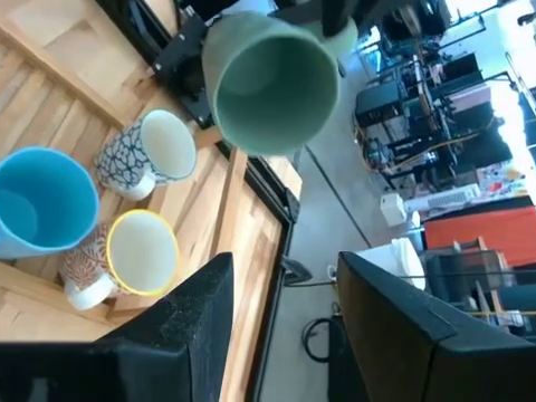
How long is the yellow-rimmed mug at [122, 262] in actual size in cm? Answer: I'd guess 11.9 centimeters.
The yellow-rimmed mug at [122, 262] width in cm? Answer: Roughly 6.7 centimeters.
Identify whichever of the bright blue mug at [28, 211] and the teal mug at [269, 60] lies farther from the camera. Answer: My answer is the bright blue mug.
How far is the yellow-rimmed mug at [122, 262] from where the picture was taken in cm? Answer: 33.1 centimeters.
